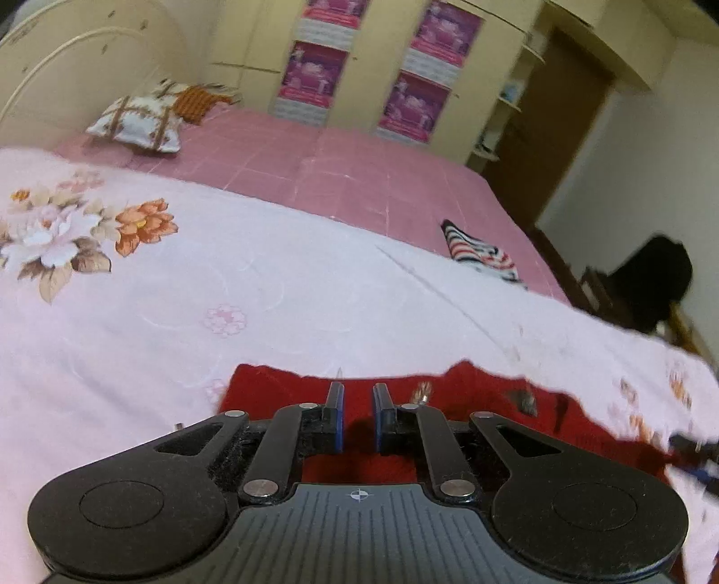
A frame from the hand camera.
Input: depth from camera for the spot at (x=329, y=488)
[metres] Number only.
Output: 0.062
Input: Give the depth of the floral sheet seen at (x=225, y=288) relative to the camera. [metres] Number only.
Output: 0.241
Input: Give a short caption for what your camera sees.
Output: Gripper facing red cloth in a bedroom
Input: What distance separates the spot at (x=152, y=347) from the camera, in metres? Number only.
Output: 0.185
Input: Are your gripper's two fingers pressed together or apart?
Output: Apart
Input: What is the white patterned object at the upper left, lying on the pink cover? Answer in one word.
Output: Pillow
